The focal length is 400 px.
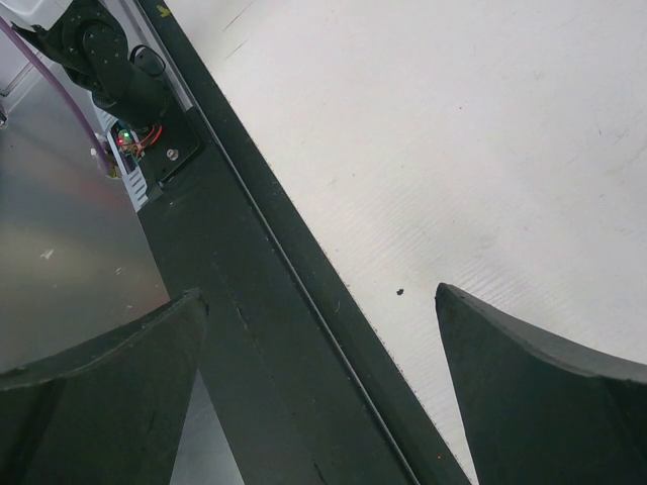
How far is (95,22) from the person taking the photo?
36.7 cm

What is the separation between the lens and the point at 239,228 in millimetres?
399

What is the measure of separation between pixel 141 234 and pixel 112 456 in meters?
0.411

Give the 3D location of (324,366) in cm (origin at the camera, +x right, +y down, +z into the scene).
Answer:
(-0.1, 10.0, 33.1)

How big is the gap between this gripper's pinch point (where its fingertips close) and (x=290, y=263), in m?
0.226

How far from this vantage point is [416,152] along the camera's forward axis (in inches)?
13.46

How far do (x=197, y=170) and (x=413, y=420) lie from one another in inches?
13.15

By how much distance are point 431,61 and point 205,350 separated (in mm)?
343

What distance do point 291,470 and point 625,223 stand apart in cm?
31.1

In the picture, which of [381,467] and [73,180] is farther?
[73,180]

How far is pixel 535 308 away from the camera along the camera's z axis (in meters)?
0.279

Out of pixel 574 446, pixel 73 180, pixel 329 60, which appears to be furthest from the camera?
pixel 73 180

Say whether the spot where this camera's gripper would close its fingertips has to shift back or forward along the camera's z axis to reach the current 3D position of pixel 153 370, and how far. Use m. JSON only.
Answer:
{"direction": "back", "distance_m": 0.046}

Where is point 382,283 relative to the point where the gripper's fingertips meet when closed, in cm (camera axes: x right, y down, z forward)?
(5.0, 1.2, 17.9)

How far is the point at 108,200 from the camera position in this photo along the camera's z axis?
494 millimetres

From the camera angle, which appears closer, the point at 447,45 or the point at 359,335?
the point at 359,335

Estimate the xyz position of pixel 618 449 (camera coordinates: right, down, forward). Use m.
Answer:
(0.045, 0.031, 0.060)

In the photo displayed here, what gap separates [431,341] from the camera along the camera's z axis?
30.3 cm

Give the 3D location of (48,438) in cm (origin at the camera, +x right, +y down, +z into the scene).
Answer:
(-4.6, 3.2, 6.5)

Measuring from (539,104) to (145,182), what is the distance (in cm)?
41.9

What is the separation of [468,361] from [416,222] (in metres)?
0.221

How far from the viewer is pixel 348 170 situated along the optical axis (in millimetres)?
365

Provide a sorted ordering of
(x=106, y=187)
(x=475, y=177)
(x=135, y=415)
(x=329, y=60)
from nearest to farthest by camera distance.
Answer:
(x=135, y=415) → (x=475, y=177) → (x=329, y=60) → (x=106, y=187)

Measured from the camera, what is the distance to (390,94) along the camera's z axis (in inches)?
14.37

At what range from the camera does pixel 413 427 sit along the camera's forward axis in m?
0.297

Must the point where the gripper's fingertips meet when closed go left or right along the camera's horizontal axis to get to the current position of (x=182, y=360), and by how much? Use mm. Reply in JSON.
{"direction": "left", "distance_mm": 43}

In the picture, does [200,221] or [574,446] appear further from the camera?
[200,221]
